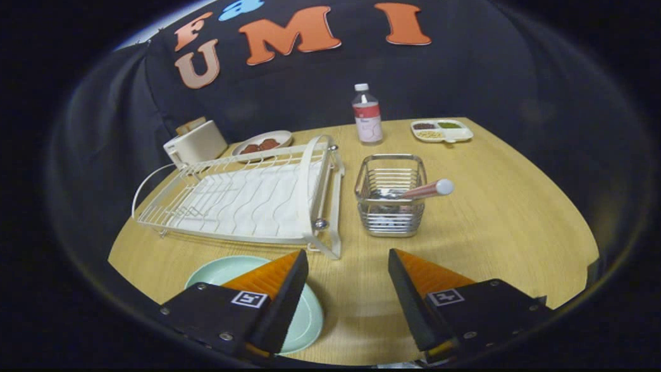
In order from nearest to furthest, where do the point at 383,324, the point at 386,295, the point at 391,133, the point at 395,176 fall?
the point at 383,324, the point at 386,295, the point at 395,176, the point at 391,133

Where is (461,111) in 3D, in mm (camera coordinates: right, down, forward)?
(465, -309, 588)

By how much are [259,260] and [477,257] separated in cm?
30.3

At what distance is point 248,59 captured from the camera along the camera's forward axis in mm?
556

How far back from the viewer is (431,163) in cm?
40.1

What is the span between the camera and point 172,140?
1.751ft

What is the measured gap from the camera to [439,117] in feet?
2.057

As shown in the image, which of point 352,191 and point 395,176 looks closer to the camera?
point 395,176

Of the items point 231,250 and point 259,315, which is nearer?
point 259,315

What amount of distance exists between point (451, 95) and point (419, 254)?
0.632m

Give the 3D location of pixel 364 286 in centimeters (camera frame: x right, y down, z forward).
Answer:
(4.1, 14.8, 23.3)

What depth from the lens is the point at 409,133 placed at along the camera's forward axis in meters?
0.528

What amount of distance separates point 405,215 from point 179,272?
425 millimetres

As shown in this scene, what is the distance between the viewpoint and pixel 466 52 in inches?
16.79

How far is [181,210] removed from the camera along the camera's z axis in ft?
1.491

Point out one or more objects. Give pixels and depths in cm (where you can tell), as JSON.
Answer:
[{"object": "spoon", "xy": [427, 189]}, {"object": "metal wire basket", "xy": [389, 195]}, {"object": "divided snack tray", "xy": [441, 130], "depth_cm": 47.8}, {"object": "white wire dish rack", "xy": [248, 197]}, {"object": "clear bottle", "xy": [368, 113]}, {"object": "white toaster", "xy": [196, 143], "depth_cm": 55.3}]

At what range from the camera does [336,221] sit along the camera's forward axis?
1.006ft

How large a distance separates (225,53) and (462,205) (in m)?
0.893
